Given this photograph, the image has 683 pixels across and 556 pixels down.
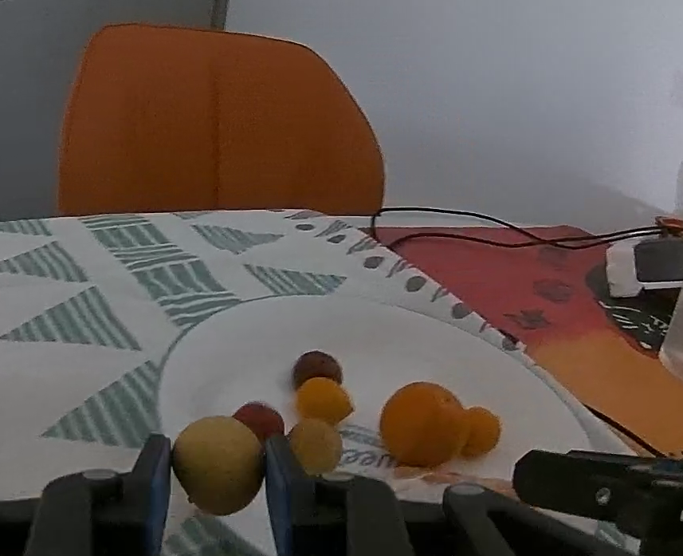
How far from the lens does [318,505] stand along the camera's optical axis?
103 millimetres

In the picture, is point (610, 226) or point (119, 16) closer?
point (610, 226)

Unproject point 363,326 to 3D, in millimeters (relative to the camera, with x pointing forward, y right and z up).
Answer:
(331, 12, -27)

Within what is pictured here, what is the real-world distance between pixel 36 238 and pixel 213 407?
0.799 feet

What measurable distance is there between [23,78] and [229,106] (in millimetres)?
928

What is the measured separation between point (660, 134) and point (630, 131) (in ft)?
0.161

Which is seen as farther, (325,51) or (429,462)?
(325,51)

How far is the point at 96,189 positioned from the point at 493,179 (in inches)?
26.21

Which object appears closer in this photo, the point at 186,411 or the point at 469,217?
the point at 186,411

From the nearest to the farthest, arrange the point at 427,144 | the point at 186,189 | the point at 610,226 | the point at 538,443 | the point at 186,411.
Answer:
the point at 186,411, the point at 538,443, the point at 186,189, the point at 610,226, the point at 427,144

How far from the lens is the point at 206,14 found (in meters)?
1.594

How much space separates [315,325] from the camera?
1.052 ft

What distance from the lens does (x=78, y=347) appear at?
0.942 ft

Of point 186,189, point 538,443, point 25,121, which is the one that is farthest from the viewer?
point 25,121

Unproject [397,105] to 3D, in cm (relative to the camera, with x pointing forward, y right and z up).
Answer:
(115.8, 12.0, 34.3)

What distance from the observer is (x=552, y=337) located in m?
0.471

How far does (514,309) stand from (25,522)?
46.8 centimetres

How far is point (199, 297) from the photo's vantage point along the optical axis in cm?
37.1

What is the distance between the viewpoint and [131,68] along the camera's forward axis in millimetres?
658

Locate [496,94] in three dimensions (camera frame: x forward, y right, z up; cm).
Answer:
(96.9, 27.5, 31.3)

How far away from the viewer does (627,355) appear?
0.479m

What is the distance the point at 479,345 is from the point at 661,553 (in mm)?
215

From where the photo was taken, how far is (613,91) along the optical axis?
79.7 centimetres
